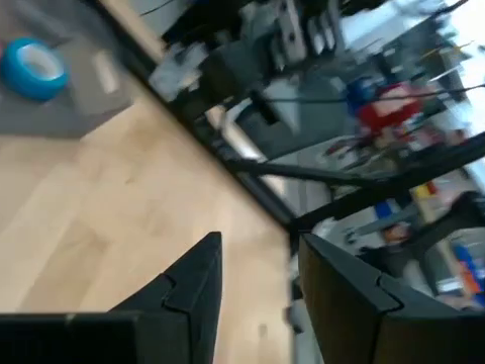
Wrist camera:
### Which gripper side, right or left, should face away from the blue roll for a sideways push, as the camera sees it?
right

### If this image is rotated 90 degrees counterclockwise, would the blue roll end up above or below the gripper?
below

